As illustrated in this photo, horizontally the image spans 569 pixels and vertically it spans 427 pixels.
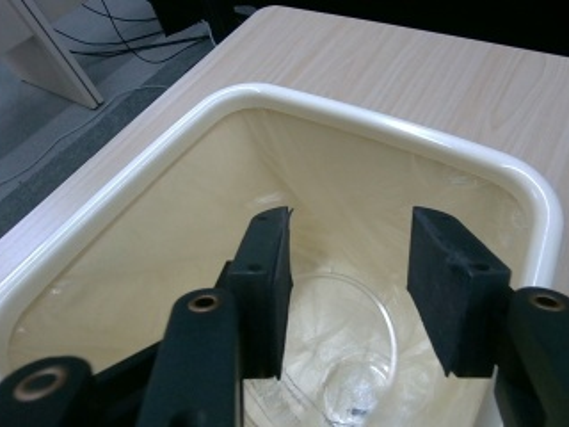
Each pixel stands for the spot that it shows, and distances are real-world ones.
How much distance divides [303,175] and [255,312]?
0.474ft

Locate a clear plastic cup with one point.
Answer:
(349,354)

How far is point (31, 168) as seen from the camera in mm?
1461

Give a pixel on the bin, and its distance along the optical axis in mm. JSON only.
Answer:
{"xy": [319, 102], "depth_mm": 169}

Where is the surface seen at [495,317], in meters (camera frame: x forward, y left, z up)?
(0.070, -0.040, -0.020)

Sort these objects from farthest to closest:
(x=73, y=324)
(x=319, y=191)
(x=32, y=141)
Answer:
(x=32, y=141)
(x=319, y=191)
(x=73, y=324)

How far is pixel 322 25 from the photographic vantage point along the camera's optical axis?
476 millimetres

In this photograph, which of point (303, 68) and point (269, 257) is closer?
point (269, 257)

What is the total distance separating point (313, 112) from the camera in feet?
0.560

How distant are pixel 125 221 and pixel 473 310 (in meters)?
0.141

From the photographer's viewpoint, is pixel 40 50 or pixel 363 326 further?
pixel 40 50

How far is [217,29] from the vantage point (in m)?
1.464

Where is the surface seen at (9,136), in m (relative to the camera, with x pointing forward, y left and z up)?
(1.603, 1.069, 0.304)

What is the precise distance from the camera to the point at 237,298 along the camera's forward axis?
73mm

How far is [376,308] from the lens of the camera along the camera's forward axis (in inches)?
9.91

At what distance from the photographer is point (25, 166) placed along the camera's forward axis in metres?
1.471

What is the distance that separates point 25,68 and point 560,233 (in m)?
2.033

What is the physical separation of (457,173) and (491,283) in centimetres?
8.9

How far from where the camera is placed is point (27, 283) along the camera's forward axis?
0.140 meters
